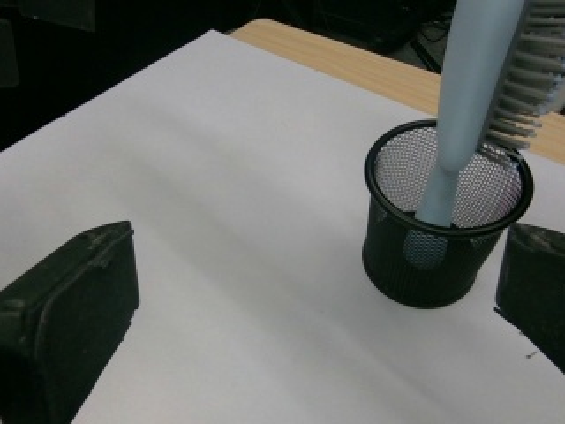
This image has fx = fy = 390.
[request] If you measured straight from the cup at (438,246) to the spot at pixel (262,348) with a ruler, what would you get?
A) 13.8 cm
B) 6.6 cm
[reply] A)
[request] Does the camera see the cup at (438,246) from a shorter distance than the spot at pixel (429,165)?
A) Yes
B) No
[reply] A)
[request] Tell me the distance from the viewpoint to the spot at pixel (150,202).
A) 111.2 cm
B) 63.7 cm
C) 194.3 cm
D) 36.4 cm
[reply] D)
